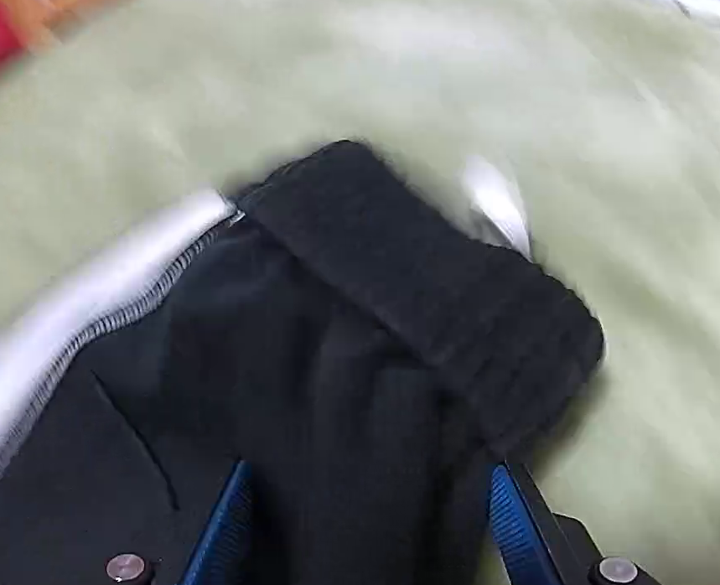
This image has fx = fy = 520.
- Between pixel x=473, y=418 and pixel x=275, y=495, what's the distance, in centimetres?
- Close to 5.7 centimetres.
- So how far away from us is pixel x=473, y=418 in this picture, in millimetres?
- That's 130 millimetres.
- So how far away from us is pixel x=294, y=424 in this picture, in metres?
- The depth is 0.139 metres.
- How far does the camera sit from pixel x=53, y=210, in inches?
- I'd estimate 13.4 inches.
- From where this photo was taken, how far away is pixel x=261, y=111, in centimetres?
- It's roughly 33.7 centimetres from the lens.
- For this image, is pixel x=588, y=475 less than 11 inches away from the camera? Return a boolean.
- True
